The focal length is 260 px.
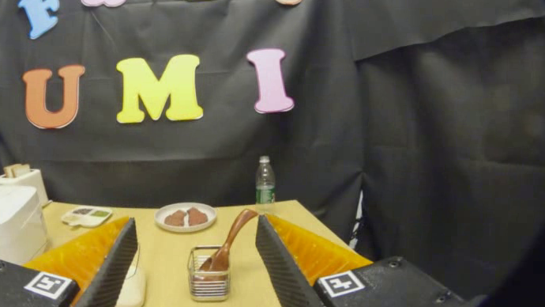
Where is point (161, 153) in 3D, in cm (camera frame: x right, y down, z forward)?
(-42.5, 0.8, 91.2)

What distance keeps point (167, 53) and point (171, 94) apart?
0.20 metres

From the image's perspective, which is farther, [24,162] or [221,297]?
[24,162]

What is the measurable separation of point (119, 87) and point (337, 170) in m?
1.03

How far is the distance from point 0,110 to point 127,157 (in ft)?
2.18

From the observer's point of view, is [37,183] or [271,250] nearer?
[271,250]

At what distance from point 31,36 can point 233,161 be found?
3.703 ft

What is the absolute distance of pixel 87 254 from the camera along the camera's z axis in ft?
0.28

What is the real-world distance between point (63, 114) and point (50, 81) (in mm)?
182

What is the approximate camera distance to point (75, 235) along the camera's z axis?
1.707 ft

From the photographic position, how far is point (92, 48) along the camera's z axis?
74.9 cm

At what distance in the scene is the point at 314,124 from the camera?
42.76 inches

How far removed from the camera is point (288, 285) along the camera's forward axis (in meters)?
0.10

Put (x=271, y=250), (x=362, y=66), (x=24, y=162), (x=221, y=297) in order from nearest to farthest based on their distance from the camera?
1. (x=271, y=250)
2. (x=221, y=297)
3. (x=24, y=162)
4. (x=362, y=66)

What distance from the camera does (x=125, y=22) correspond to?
0.78 metres

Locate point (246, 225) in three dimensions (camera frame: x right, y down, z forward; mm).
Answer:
(-65, 250, 744)

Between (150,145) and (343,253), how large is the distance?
3.075ft

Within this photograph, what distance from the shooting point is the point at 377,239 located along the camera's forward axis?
3.530 ft

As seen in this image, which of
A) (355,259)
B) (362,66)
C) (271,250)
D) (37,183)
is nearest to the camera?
(355,259)

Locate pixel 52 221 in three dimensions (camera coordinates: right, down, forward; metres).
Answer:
(-0.669, 0.291, 0.558)

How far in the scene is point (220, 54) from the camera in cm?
94.5

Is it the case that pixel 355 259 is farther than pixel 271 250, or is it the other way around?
pixel 271 250

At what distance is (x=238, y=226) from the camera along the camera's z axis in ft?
1.50
